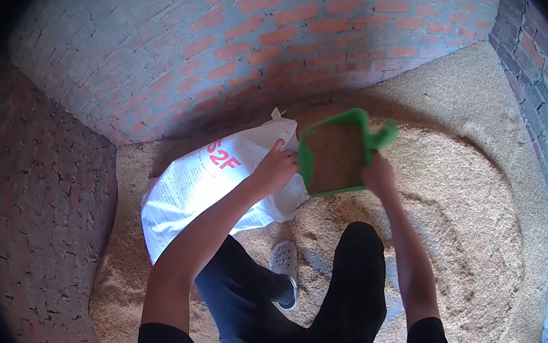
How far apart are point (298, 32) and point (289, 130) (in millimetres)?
449

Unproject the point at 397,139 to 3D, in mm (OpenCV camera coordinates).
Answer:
(538, -149, 759)

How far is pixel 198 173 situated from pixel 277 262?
460mm

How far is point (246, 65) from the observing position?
2.613ft

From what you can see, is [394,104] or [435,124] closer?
[435,124]

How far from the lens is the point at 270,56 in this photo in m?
0.77

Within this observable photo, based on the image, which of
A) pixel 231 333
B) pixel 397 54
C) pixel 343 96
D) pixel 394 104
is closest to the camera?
pixel 231 333

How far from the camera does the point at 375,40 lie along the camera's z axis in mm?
656

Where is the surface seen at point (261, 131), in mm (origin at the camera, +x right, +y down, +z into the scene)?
(-37, -114, 564)

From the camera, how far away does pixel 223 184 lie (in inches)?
27.67

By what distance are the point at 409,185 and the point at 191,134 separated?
1.30 metres

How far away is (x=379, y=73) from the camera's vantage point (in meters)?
0.86

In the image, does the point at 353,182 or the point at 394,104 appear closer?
the point at 353,182

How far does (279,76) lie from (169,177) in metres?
0.68

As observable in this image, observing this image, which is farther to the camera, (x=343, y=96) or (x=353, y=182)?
(x=343, y=96)

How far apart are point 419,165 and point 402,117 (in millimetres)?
264

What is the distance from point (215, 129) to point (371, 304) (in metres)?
1.22

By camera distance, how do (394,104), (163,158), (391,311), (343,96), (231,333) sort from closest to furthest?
(231,333) → (391,311) → (394,104) → (343,96) → (163,158)

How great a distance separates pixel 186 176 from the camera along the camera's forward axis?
2.351 feet

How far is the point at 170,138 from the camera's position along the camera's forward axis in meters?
1.26

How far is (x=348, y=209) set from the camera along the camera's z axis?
78.5 centimetres

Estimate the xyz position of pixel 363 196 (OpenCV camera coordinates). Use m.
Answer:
(0.384, 0.104, 0.798)

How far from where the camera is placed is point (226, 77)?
0.85 m
